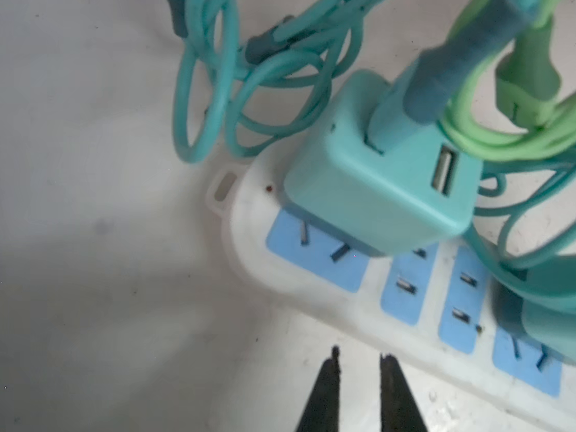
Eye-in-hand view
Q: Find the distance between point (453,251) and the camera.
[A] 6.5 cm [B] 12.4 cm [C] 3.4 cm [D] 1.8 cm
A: [B]
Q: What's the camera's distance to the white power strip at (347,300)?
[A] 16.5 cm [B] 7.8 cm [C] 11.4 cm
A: [C]
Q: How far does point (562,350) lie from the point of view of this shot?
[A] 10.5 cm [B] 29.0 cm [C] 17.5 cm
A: [A]
